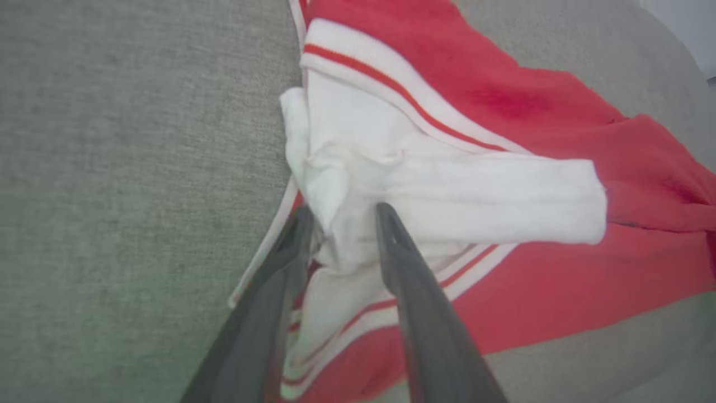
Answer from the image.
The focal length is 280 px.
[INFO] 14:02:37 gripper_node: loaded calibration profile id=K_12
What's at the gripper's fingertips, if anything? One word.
Cloth
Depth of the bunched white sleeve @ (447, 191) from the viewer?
About 117 mm.
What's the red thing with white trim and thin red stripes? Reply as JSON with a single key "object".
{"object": "piece of red and white fabric, likely a garment"}
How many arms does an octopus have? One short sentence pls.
An octopus has eight arms.
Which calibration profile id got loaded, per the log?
The loaded calibration profile id is K_12.
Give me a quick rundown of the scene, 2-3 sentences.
A crumpled piece of red and white fabric with striped trim lies on a grey woven-looking surface. A white piece of cloth is bunched on top of it. Two dark gripper fingers reach in from the bottom of the view toward the white cloth.
